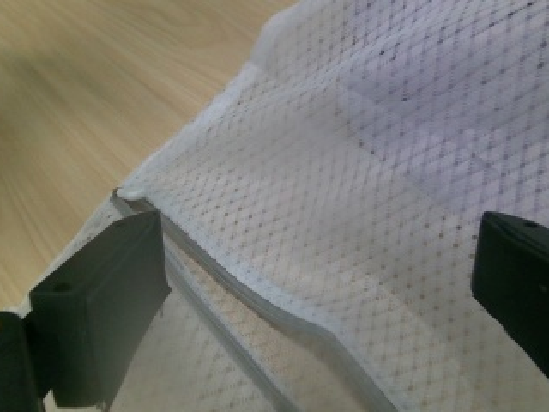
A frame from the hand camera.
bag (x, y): <436, 146>
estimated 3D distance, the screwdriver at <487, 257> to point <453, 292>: No screwdriver in this image
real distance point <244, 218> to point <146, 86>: 13 cm
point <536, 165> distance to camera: 14 cm
